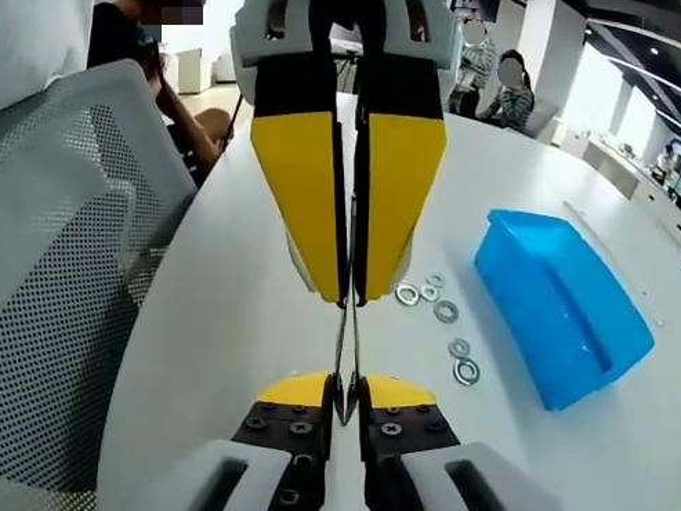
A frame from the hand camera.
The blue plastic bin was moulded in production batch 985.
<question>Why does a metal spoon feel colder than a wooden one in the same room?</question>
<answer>Metal conducts heat away from your hand faster than wood does, so it feels colder.</answer>
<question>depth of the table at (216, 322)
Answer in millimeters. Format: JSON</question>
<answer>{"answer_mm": 167}</answer>
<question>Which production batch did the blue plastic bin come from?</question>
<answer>Batch 985</answer>
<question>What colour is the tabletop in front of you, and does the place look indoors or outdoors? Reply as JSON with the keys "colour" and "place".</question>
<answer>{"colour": "white", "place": "indoors"}</answer>
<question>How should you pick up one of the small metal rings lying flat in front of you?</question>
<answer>Lower your fingertips to the surface and pinch the ring gently by its outer edge.</answer>
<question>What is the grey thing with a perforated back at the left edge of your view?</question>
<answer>A mesh-backed chair</answer>
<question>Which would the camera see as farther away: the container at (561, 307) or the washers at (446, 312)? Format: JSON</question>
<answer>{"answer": "washers"}</answer>
